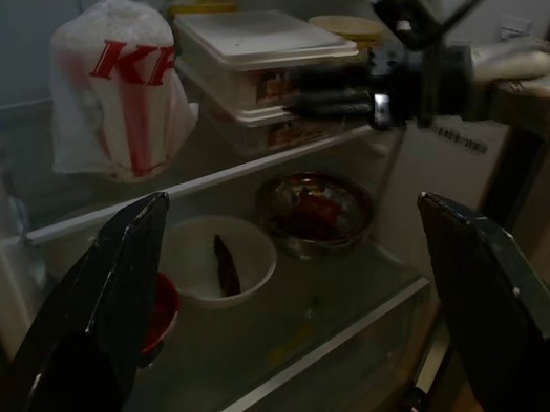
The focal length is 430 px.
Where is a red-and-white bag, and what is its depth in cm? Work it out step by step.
Pixel: (121, 87)
Opposite edges: (51, 89), (181, 84)
Apparent size = √((181 - 51)² + (89 - 84)²) = 130 px
Physical size ≈ 10.7 cm
Depth = focal length · physical size / apparent size = 430 · 10.7 / 130 = 35.4 cm
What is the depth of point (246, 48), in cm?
41.0
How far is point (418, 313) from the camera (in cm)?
66.7
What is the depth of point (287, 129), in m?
0.451
